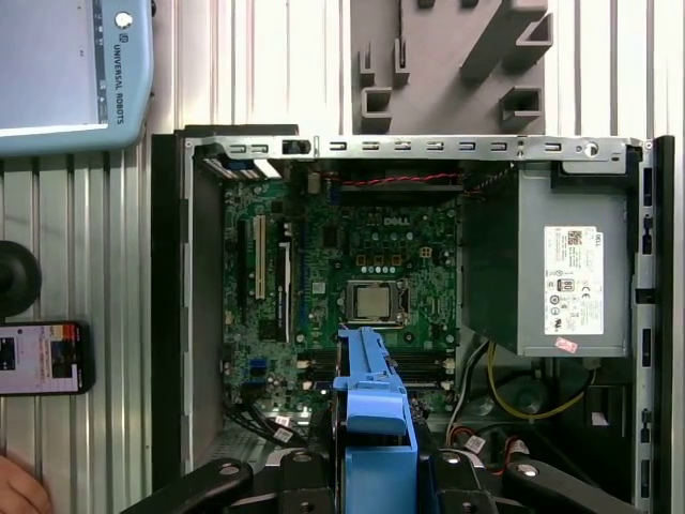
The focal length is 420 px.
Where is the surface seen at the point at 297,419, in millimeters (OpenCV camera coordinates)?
(-48, 164, 440)

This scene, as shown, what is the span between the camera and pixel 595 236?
0.985ft

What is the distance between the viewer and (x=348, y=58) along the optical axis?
0.46 metres

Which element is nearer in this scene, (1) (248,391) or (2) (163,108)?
(1) (248,391)

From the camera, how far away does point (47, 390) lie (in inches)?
17.69

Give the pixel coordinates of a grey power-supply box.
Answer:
(557, 278)

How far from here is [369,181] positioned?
0.973 ft

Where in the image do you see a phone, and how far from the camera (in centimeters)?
(43, 359), 44.9 centimeters

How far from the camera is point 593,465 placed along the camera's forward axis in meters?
0.36

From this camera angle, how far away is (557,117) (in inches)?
18.00

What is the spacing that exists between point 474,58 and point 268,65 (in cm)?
21.6

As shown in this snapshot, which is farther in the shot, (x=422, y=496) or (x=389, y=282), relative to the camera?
(x=389, y=282)

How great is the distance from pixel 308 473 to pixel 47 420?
496mm

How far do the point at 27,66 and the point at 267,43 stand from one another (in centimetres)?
24.9

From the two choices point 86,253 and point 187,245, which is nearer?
point 187,245

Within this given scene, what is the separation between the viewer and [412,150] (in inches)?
11.27

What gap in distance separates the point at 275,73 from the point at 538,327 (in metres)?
0.36

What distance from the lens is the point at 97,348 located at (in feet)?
1.51

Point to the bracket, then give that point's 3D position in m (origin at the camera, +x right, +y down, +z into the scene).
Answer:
(369, 402), at (0.008, 0.044, 0.132)

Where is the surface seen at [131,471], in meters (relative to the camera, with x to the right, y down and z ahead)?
(-0.234, 0.232, 0.462)
